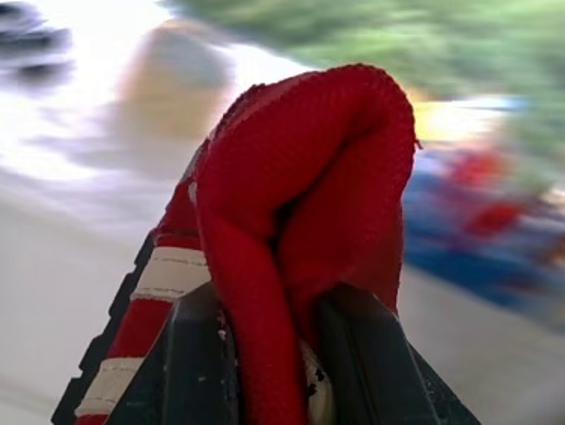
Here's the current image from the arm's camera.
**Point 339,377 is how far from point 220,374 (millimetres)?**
14 millimeters

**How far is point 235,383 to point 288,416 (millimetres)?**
7 millimeters

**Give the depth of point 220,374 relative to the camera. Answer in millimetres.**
66 millimeters

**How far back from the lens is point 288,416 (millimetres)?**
66 millimeters

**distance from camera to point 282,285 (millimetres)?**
83 millimeters

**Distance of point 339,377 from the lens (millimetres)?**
70 millimeters

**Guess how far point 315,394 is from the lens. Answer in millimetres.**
70 millimeters

